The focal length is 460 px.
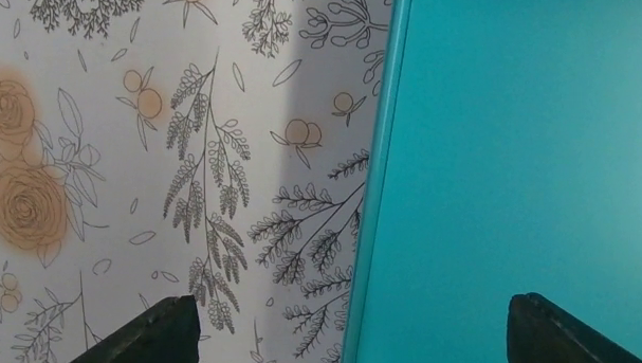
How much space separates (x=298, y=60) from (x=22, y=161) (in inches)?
5.08

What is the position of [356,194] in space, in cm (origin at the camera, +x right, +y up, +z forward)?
(1.3, -0.4, 16.6)

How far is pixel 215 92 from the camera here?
0.563ft

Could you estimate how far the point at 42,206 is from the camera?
0.201 metres

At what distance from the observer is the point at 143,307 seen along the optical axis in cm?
19.9

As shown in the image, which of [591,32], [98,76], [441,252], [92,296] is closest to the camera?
[591,32]

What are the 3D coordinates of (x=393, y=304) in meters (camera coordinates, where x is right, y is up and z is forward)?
(0.027, -0.045, 0.169)

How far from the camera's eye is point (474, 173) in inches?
6.01

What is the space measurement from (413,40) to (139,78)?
0.346 feet

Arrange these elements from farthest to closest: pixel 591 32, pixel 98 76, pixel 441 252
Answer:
pixel 98 76 > pixel 441 252 > pixel 591 32

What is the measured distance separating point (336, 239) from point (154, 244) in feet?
0.250

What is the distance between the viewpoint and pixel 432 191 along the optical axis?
0.157 meters

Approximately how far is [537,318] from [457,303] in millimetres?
86

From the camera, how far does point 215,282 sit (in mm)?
188

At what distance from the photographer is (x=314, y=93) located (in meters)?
0.163

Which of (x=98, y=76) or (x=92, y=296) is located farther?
(x=92, y=296)

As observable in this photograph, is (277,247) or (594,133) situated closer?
(594,133)

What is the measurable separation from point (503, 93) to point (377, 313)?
0.090 metres

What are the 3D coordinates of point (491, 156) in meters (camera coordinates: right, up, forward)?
(0.057, 0.009, 0.150)

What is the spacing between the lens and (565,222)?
14.9 centimetres

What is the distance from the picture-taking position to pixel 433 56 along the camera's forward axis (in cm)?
14.8

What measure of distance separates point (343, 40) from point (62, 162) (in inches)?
5.02

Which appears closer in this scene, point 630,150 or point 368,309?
point 630,150
